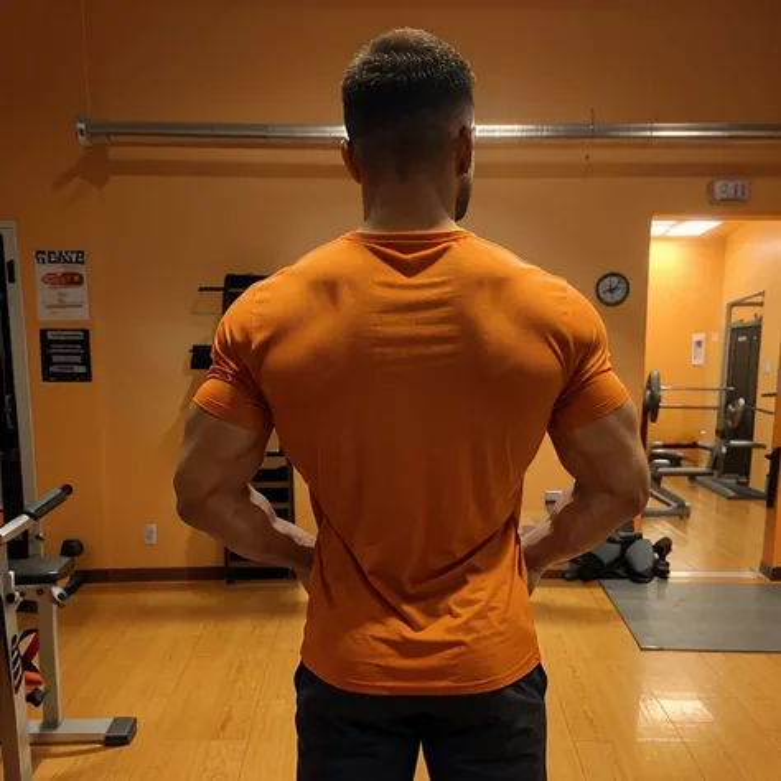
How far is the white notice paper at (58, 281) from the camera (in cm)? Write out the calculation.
Edges: (61, 249), (61, 322)
Actual size: about 39.6 cm
Size in the image = 322 - 249 = 73 px
Focal length: about 610 px
Depth = focal length * actual size / size in the image = 610 * 39.6 / 73 = 330.9 cm
